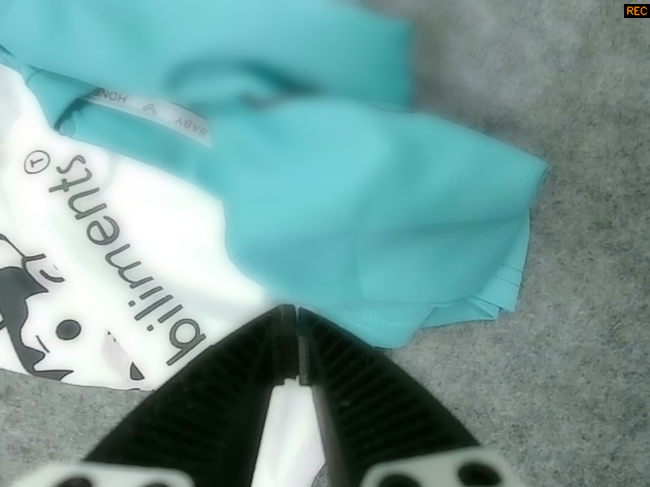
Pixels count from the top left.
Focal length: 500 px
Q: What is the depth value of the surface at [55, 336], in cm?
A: 21.5 centimeters
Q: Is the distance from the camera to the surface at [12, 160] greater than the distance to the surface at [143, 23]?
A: yes
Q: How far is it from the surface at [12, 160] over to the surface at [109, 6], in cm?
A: 8.5 centimeters
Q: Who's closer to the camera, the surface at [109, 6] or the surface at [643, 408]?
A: the surface at [109, 6]
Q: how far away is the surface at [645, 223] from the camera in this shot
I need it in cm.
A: 24.1 centimeters
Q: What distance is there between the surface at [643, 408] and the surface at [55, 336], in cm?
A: 28.8 centimeters
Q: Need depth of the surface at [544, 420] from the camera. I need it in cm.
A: 26.6 centimeters
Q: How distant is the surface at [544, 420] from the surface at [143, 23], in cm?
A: 26.4 centimeters
